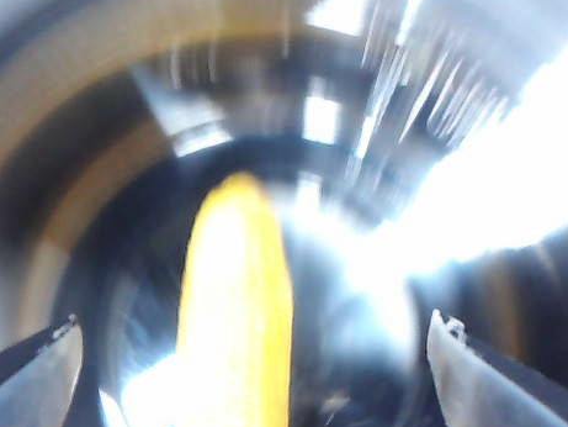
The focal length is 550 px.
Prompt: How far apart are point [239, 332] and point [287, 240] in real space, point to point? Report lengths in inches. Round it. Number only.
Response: 3

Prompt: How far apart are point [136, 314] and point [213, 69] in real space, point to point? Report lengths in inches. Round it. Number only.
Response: 4

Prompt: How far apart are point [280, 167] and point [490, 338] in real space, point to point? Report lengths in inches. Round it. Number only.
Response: 4

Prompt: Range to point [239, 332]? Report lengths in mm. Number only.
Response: 181

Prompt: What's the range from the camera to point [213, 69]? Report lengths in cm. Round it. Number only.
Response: 21

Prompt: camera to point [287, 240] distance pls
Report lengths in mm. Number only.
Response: 244

